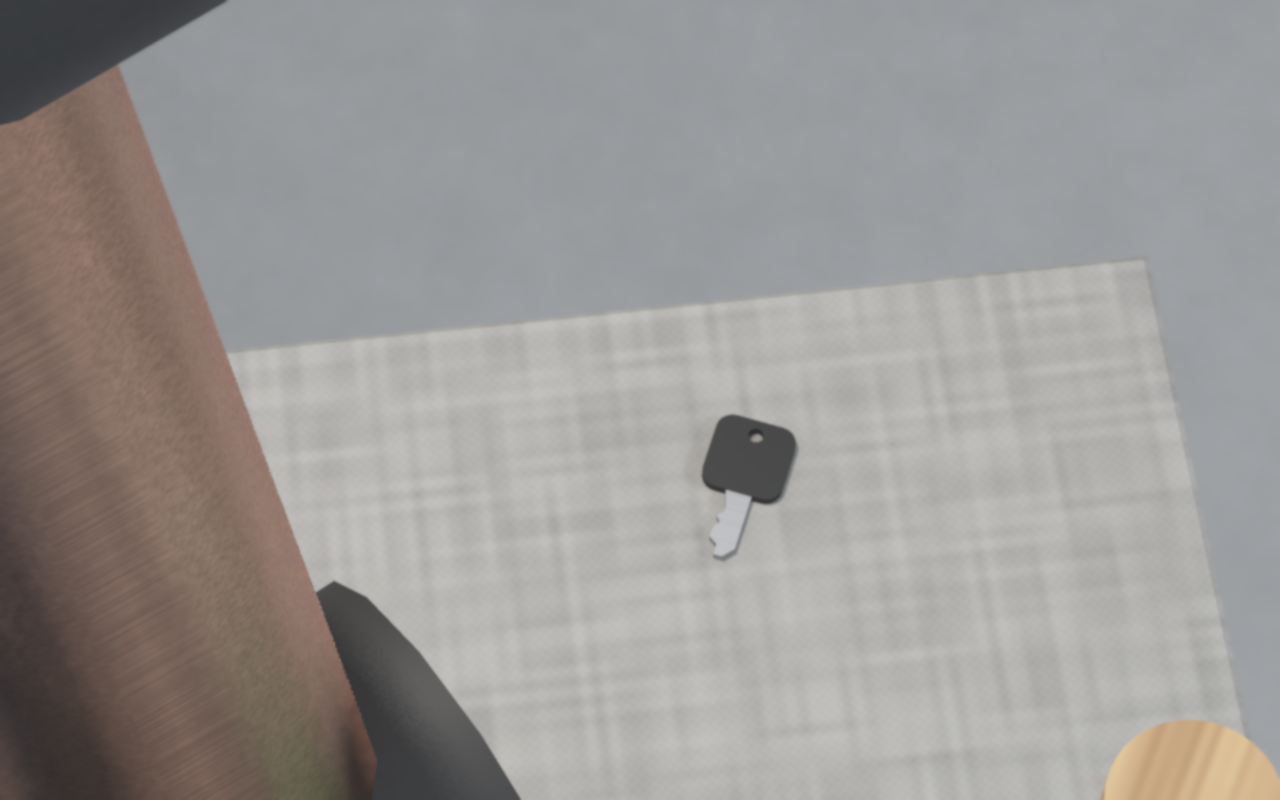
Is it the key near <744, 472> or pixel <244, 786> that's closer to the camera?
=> Pixel <244, 786>.
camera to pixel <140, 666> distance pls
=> 67.5 centimetres.
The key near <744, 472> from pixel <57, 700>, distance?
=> 32.6 centimetres.
